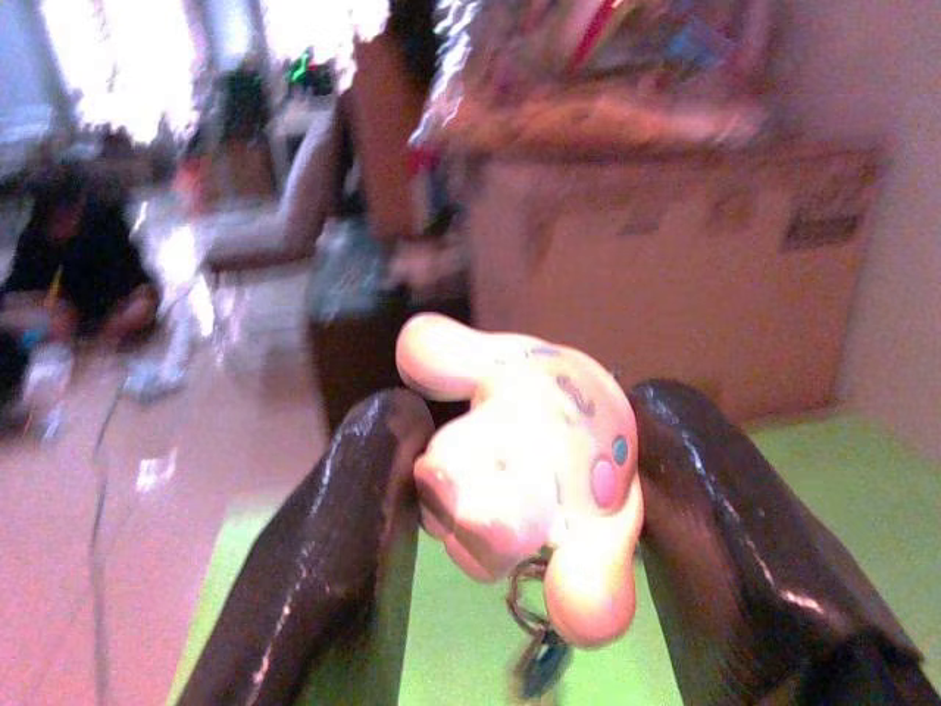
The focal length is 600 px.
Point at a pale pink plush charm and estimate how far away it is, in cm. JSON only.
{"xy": [527, 474], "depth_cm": 8.2}
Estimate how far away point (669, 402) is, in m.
0.09
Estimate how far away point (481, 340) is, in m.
0.10
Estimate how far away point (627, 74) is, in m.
0.52
